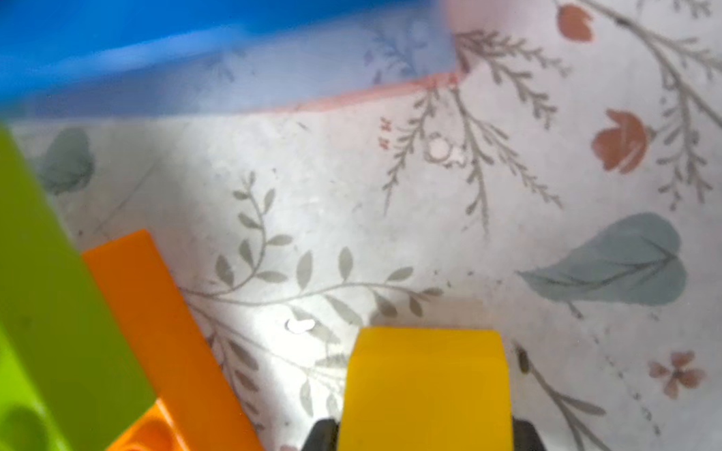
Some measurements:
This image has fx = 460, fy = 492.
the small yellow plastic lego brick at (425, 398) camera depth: 3.5 inches
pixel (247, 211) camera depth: 4.3 inches
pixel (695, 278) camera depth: 3.5 inches
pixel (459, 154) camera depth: 3.7 inches
